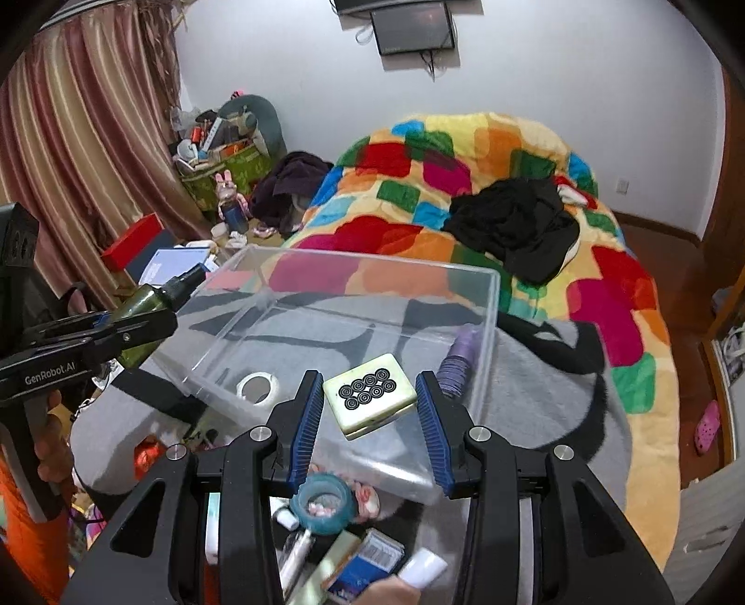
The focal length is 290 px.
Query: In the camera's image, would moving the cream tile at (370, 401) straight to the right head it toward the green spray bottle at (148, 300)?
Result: no
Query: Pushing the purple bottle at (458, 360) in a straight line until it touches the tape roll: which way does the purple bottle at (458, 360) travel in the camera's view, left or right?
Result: left
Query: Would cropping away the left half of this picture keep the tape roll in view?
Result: no
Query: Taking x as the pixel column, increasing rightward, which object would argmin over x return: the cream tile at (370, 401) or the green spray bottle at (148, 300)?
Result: the green spray bottle
